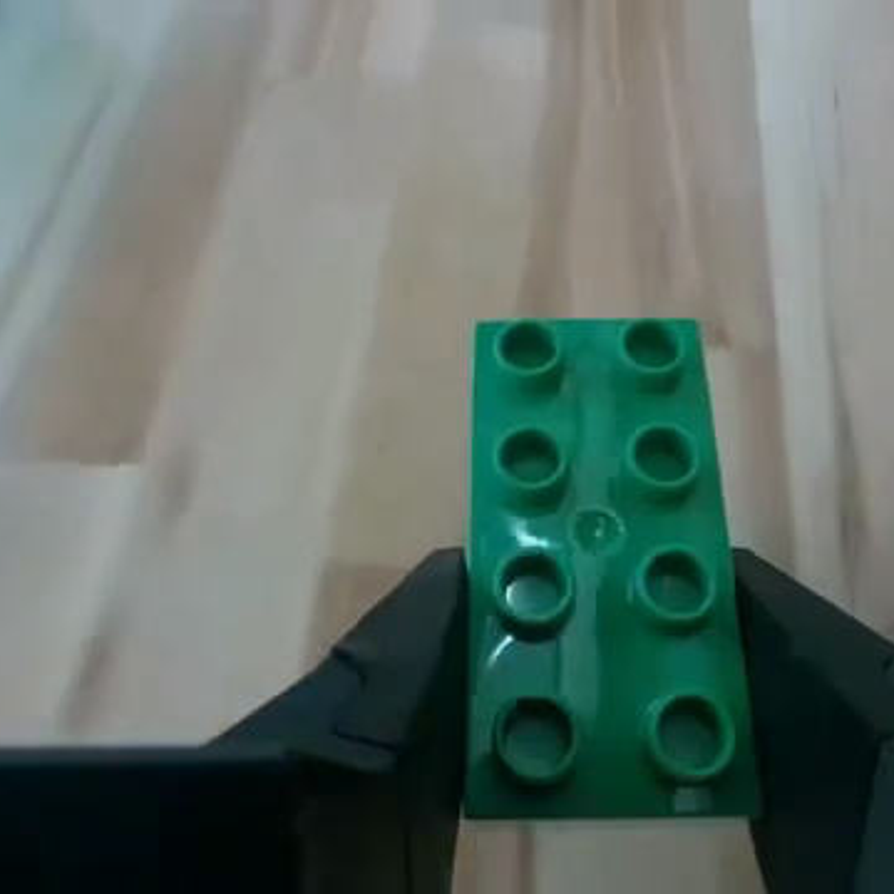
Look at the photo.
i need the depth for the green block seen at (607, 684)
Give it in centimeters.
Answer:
8.4 centimeters
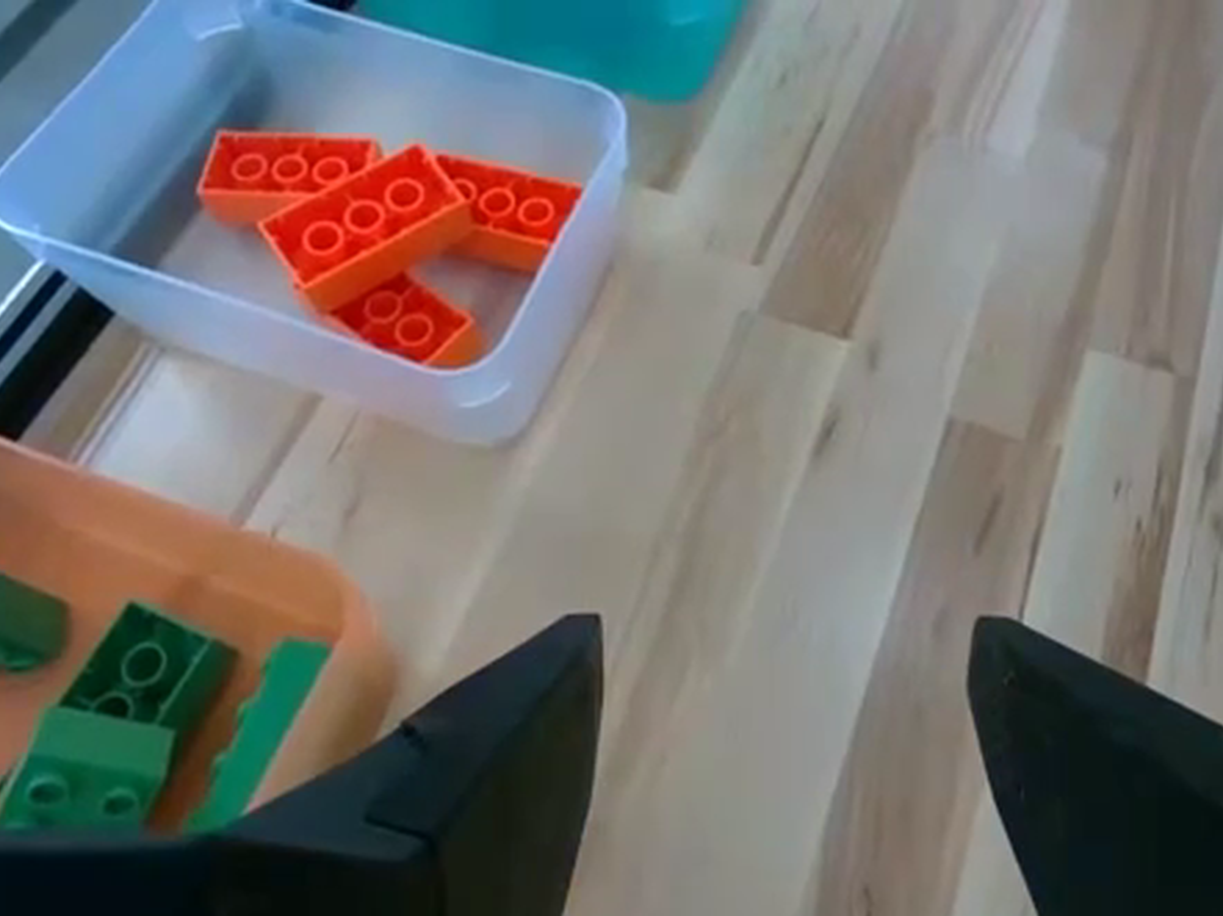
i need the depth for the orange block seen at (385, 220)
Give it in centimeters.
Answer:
31.7 centimeters
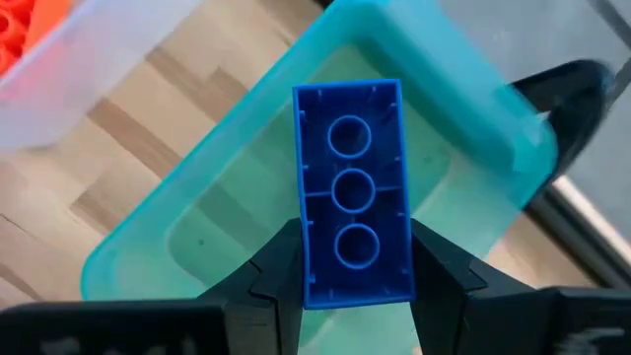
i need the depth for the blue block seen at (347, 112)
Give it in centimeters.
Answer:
10.0 centimeters
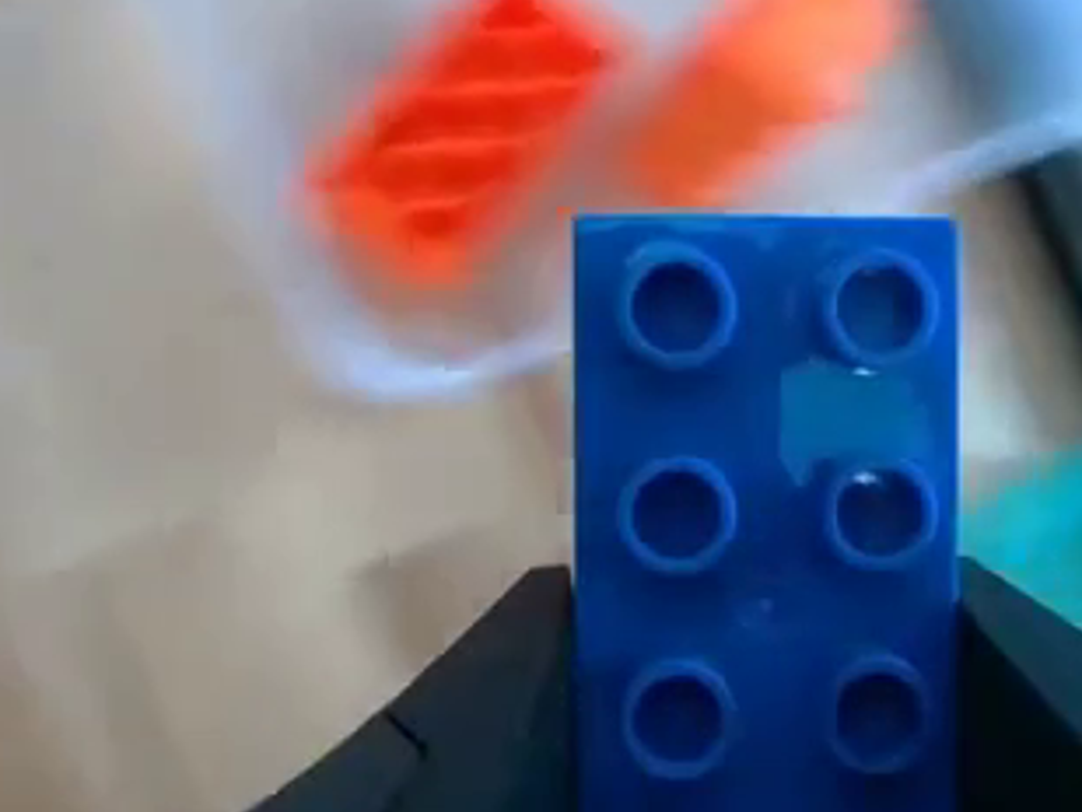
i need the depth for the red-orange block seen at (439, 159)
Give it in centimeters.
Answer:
21.4 centimeters
